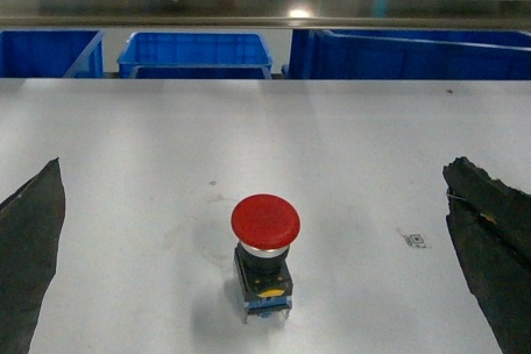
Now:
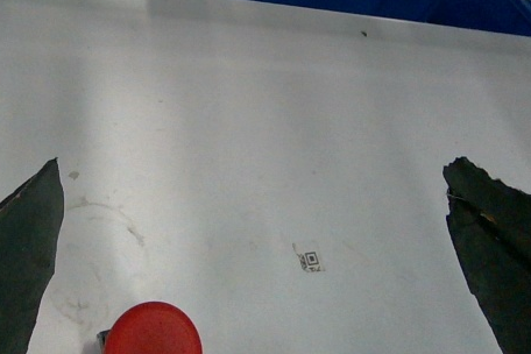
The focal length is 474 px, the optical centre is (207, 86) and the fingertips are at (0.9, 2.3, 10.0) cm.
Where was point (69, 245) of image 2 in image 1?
[211, 222]
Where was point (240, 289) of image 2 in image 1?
[350, 255]
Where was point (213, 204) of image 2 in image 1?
[323, 201]
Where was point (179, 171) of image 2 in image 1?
[293, 181]
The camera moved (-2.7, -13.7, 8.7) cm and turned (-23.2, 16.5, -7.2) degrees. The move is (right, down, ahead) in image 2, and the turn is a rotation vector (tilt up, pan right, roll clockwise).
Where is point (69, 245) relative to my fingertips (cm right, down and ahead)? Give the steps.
Same point in image 1: (211, 222)
Lens distortion: small
Corrected for the turn = (211, 222) rotated by (23.2, -16.5, 7.2) degrees = (66, 17)
Shift in y = 17 − 245 = -228 px
Pixels from centre = 17 − 86 = -69 px
Depth = (focal length × move down − pixels from centre × move ahead) / shift = (474 × (-13.7) − (-69) × 8.7) / (-228) = (-6493.8 − (-600.3)) / (-228) = -5893.5 / (-228) = 25.8 cm
Right of the camera = (x − centre x) × depth / focal length = (69 − 207) × 25.8 / 474 = -7.5 cm
Down from the camera = (y − centre y) × depth / focal length = (245 − 86) × 25.8 / 474 = 8.7 cm
Offset = (right, down, depth) − fingertips = (-7.5, 8.7, 25.8) − (0.9, 2.3, 10.0) = (-8.4, 6.4, 15.8) cm
Between the fingers? no
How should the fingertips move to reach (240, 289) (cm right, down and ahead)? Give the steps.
Same point in image 1: (350, 255)
Lens distortion: small
Corrected for the turn = (350, 255) rotated by (23.2, -16.5, 7.2) degrees = (195, 60)
Shift in y = 60 − 289 = -229 px
Pixels from centre = 60 − 86 = -26 px
Depth = (focal length × move down − pixels from centre × move ahead) / shift = (474 × (-13.7) − (-26) × 8.7) / (-229) = (-6493.8 − (-226.2)) / (-229) = -6267.6 / (-229) = 27.4 cm
Right of the camera = (x − centre x) × depth / focal length = (240 − 207) × 27.4 / 474 = 1.9 cm
Down from the camera = (y − centre y) × depth / focal length = (289 − 86) × 27.4 / 474 = 11.7 cm
Offset = (right, down, depth) − fingertips = (1.9, 11.7, 27.4) − (0.9, 2.3, 10.0) = (1.0, 9.4, 17.4) cm
Between the fingers? no
